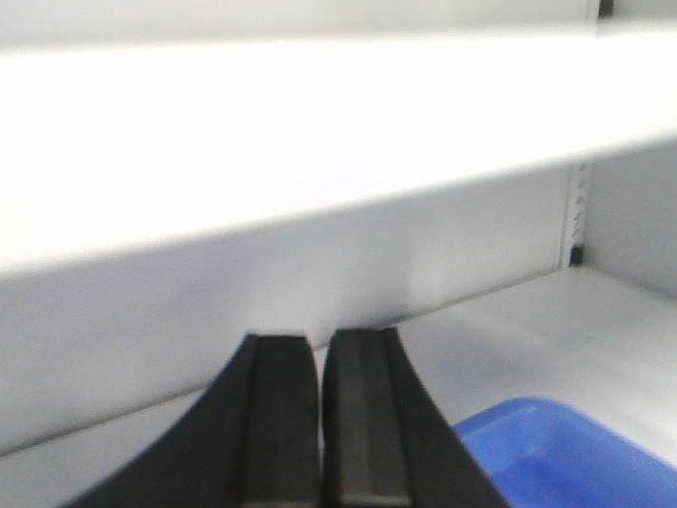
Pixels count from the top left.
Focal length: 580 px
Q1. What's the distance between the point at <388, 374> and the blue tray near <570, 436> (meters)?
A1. Somewhere around 0.350 m.

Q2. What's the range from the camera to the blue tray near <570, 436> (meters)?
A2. I'd say 0.403 m.

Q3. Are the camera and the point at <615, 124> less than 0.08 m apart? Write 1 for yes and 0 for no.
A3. 0

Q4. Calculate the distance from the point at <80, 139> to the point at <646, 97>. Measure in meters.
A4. That's roughly 0.182 m.

